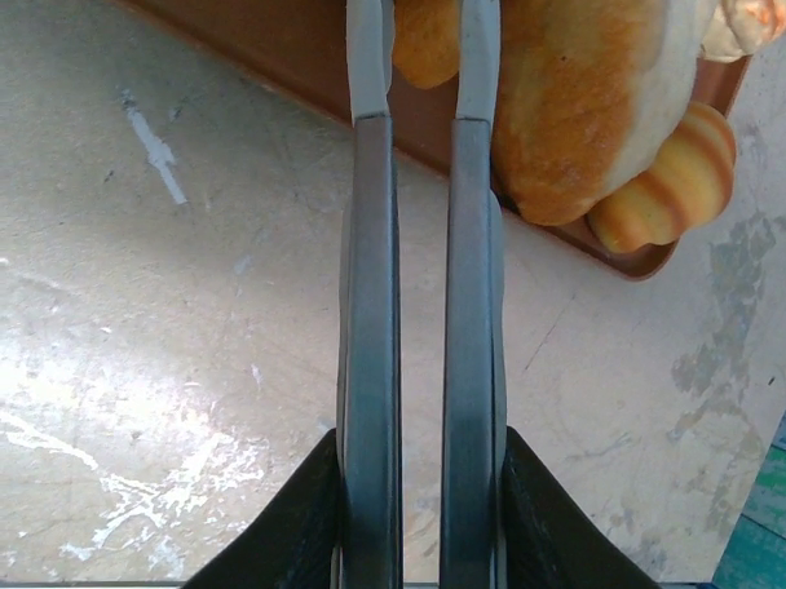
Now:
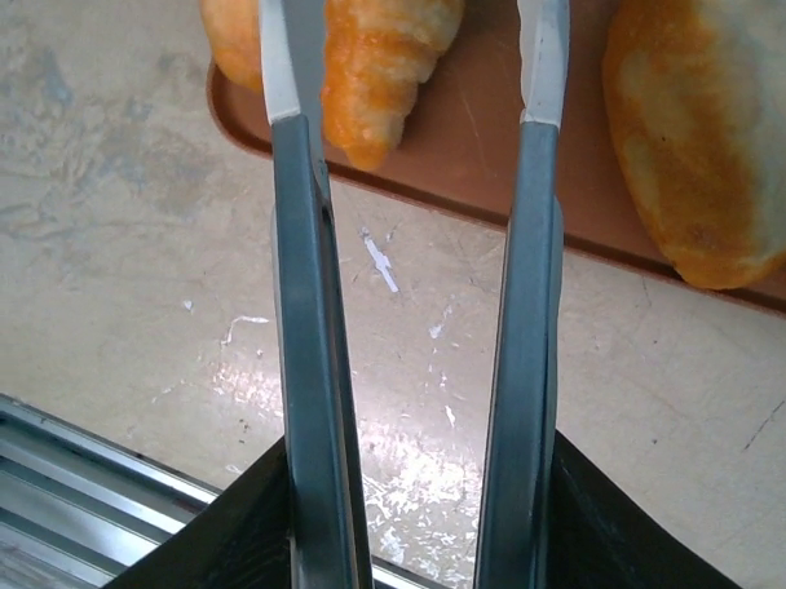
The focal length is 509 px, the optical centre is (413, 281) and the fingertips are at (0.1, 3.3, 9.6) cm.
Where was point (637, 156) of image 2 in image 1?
[526, 72]
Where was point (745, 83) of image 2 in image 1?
[659, 19]
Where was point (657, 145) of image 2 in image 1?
[555, 63]
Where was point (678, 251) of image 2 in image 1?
[534, 184]
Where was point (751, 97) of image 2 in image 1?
[659, 37]
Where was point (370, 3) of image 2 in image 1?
out of view
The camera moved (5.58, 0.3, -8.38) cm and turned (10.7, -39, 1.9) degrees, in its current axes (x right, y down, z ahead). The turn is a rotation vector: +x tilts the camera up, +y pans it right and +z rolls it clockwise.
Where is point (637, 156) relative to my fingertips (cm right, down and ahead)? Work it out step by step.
Same point in image 1: (526, 72)
Lens distortion: small
Without the rotation = (526, 72) rotated by (-10.7, 39, -1.9) degrees = (1006, 89)
Disparity in x = 1006 − 637 = 369 px
Pixels from centre = 1006 − 413 = 593 px
Depth = (focal length × move right − pixels from centre × move ahead) / disparity = (509 × 5.58 − 593 × (-8.38)) / 369 = (2840.22 − (-4969.34)) / 369 = 7809.56 / 369 = 21.2 cm
Right of the camera = (x − centre x) × depth / focal length = (637 − 413) × 21.2 / 509 = 9.3 cm
Down from the camera = (y − centre y) × depth / focal length = (156 − 281) × 21.2 / 509 = -5.2 cm
Offset = (right, down, depth) − fingertips = (9.3, -5.2, 21.2) − (0.1, 3.3, 9.6) = (9.2, -8.5, 11.6) cm
Between the fingers? no
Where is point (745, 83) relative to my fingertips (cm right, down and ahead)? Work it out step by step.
Same point in image 1: (659, 19)
Lens distortion: small
Without the rotation = (659, 19) rotated by (-10.7, 39, -1.9) degrees = (1350, -77)
Disparity in x = 1350 − 745 = 605 px
Pixels from centre = 1350 − 413 = 937 px
Depth = (focal length × move right − pixels from centre × move ahead) / disparity = (509 × 5.58 − 937 × (-8.38)) / 605 = (2840.22 − (-7852.06)) / 605 = 10692.28 / 605 = 17.7 cm
Right of the camera ≈ 11.7 cm
Down from the camera ≈ -7.0 cm
Offset = (right, down, depth) − fingertips = (11.7, -7.0, 17.7) − (0.1, 3.3, 9.6) = (11.6, -10.3, 8.1) cm
Between the fingers? no
